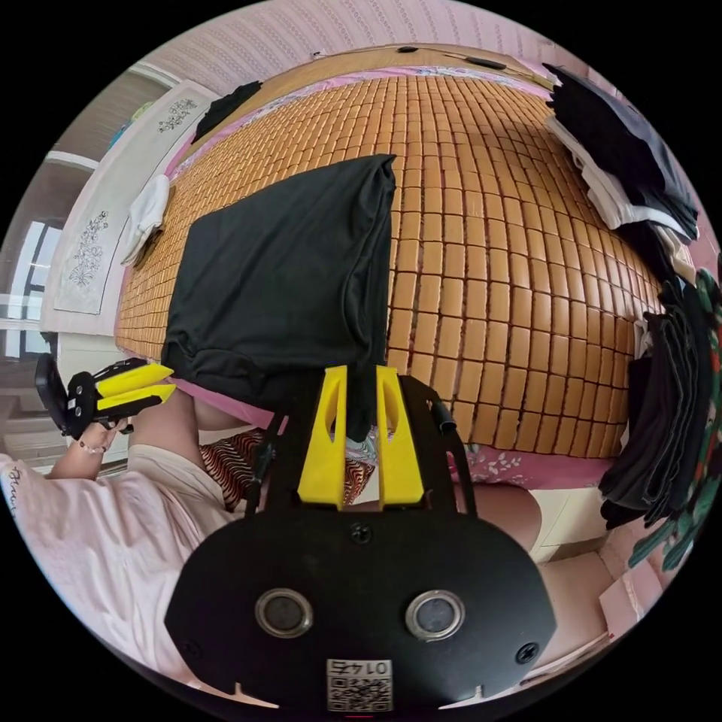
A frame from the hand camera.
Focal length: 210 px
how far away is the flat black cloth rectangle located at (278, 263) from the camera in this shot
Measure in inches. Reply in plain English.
The flat black cloth rectangle located at (278, 263) lies at roughly 8 inches from the camera.

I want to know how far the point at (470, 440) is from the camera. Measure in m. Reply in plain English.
The point at (470, 440) sits 0.17 metres from the camera.

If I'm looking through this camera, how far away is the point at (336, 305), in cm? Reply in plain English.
The point at (336, 305) has a depth from the camera of 19 centimetres.

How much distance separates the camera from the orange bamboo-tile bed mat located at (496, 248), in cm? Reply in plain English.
Measured from the camera, the orange bamboo-tile bed mat located at (496, 248) is 16 centimetres away.

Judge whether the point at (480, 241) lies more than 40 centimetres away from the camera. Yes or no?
no

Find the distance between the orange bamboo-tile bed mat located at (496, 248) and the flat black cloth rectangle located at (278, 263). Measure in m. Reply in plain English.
The distance from the orange bamboo-tile bed mat located at (496, 248) to the flat black cloth rectangle located at (278, 263) is 0.23 metres.

